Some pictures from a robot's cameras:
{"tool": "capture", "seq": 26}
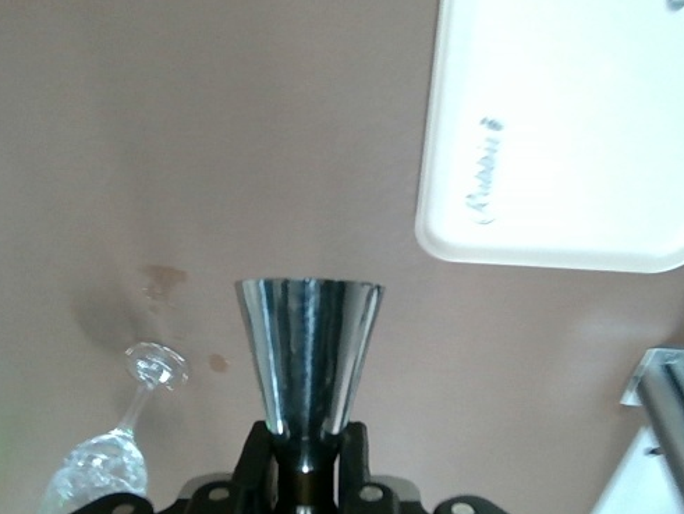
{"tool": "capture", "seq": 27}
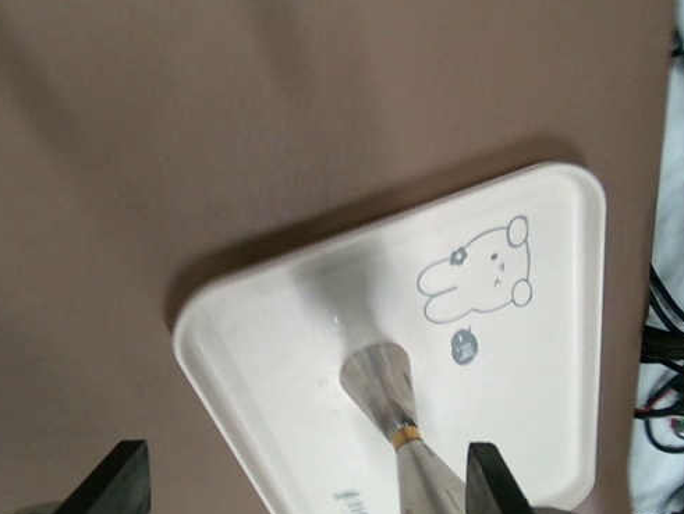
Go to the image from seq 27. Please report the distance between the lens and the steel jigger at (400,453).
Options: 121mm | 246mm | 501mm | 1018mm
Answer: 246mm
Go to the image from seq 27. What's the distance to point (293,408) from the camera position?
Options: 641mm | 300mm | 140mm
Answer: 300mm
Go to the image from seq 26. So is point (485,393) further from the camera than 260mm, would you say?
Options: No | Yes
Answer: Yes
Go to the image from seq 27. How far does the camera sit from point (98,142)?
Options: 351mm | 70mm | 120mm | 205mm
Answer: 205mm
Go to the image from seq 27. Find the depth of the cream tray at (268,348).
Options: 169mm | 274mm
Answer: 274mm
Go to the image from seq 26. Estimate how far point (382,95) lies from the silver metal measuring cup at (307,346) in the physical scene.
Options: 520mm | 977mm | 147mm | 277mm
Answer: 277mm
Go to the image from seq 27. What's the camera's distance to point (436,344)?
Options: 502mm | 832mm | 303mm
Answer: 303mm
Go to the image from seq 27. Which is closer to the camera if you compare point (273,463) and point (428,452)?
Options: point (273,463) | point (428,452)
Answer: point (428,452)
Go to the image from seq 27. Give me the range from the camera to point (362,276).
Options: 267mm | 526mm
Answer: 267mm
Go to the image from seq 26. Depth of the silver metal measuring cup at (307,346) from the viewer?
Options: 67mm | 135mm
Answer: 135mm
